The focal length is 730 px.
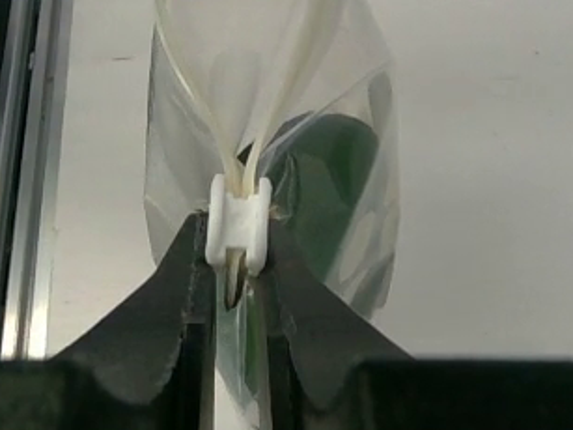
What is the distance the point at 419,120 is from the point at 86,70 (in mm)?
247

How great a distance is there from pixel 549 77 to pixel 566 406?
1.703 ft

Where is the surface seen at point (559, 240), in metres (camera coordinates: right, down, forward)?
(0.167, 0.014, 0.464)

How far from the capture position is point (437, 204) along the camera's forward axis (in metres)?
0.478

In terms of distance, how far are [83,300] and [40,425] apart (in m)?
0.444

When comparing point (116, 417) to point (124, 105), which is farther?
point (124, 105)

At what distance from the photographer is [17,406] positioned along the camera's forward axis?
34 mm

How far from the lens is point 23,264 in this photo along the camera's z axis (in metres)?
0.474

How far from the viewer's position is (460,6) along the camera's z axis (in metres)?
0.543

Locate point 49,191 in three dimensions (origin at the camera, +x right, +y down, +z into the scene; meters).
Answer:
(-0.163, -0.016, 0.496)

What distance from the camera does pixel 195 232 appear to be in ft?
0.430

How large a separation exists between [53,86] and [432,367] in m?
0.539

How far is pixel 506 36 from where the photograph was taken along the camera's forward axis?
1.739ft

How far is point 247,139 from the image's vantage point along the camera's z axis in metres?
0.126

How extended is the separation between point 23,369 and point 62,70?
54.1cm

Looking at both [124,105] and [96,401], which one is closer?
[96,401]

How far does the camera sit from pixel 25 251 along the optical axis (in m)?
0.478

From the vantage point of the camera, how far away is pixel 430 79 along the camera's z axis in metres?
0.518

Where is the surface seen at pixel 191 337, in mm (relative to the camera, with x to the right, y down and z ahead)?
(-11, 14, 88)

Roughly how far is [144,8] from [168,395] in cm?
53.3
